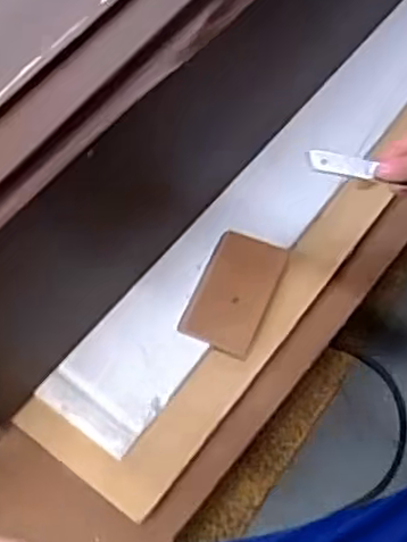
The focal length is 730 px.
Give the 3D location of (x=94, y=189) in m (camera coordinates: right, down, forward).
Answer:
(-0.119, -0.089, 0.799)

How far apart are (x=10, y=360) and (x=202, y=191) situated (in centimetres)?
30.2

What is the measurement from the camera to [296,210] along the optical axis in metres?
0.843

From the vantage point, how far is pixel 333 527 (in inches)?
19.11

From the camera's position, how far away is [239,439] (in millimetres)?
761

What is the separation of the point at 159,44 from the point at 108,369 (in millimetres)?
342

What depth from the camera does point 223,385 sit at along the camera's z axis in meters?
0.765

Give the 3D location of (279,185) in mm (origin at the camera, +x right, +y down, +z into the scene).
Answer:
(87, -98, 850)

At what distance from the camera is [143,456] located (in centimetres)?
73.2

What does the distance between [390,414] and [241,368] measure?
0.920 feet

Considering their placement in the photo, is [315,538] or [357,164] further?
[357,164]

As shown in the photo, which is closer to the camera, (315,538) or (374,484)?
(315,538)

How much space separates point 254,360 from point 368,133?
324 millimetres

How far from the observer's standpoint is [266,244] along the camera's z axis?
0.811 metres

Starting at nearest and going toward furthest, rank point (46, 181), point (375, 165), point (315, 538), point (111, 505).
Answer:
point (315, 538) → point (46, 181) → point (375, 165) → point (111, 505)

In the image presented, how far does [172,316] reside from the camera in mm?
795

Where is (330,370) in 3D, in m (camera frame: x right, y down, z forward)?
(0.168, 0.134, 0.966)

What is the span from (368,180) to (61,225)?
33.5 cm

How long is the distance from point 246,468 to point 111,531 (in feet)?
0.792

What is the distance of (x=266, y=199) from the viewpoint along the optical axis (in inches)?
33.26

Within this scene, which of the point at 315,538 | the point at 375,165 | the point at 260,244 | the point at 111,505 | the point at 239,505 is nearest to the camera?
the point at 315,538

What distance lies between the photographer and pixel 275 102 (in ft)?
2.960

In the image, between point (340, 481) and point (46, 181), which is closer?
point (46, 181)
